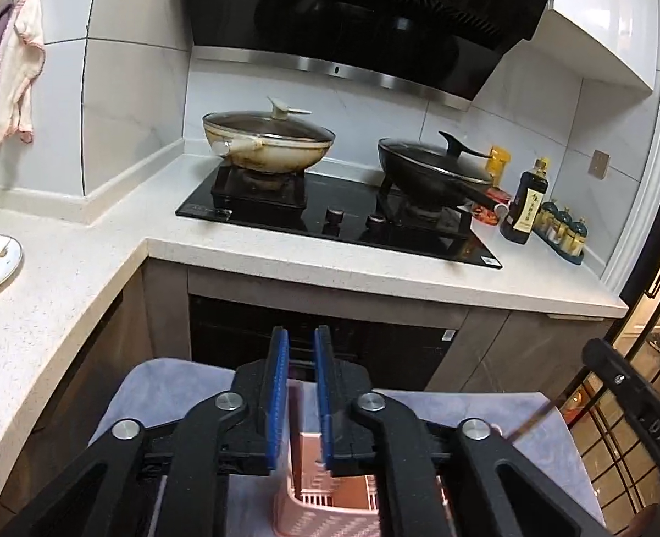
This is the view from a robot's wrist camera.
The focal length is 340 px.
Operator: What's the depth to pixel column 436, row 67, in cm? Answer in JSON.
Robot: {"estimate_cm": 84.2}
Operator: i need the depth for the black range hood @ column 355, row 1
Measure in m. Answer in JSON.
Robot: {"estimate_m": 0.680}
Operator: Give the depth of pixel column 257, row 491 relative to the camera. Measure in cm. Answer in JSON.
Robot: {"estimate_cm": 30.1}
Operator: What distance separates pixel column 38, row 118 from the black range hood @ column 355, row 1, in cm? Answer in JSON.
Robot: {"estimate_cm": 80.0}
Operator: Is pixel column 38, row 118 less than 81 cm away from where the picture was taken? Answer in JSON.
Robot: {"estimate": true}
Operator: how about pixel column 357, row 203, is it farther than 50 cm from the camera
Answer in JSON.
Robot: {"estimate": true}
